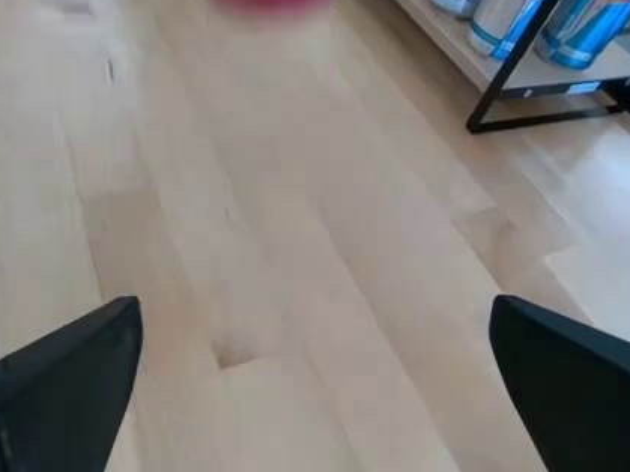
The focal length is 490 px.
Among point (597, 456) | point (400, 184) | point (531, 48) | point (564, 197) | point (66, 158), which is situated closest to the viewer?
point (597, 456)

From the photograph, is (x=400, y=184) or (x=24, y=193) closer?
(x=24, y=193)

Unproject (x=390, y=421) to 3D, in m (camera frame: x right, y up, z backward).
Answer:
(0.038, -0.094, -0.253)

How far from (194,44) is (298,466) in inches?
13.62

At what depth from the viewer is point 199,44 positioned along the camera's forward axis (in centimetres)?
41.9

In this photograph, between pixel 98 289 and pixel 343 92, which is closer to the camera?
pixel 98 289

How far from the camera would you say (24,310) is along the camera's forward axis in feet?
0.787

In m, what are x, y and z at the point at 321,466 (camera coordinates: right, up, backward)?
(0.003, -0.108, -0.231)

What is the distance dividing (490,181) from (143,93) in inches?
10.86

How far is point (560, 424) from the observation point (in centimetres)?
8.7

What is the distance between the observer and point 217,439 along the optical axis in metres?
0.226

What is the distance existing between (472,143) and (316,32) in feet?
0.608

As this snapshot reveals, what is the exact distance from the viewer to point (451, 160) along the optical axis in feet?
1.306

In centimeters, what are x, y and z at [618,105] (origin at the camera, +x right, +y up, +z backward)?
(30.3, 13.0, -50.9)

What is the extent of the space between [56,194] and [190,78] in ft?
0.498

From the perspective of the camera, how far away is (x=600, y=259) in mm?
367

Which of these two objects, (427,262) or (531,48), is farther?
(531,48)

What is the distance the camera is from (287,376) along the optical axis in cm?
25.4

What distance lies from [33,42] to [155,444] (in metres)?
0.328

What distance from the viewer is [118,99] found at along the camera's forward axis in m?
0.352

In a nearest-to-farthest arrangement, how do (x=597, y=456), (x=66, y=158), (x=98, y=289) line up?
(x=597, y=456) < (x=98, y=289) < (x=66, y=158)

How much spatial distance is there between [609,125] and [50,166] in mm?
490

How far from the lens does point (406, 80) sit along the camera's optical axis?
457mm
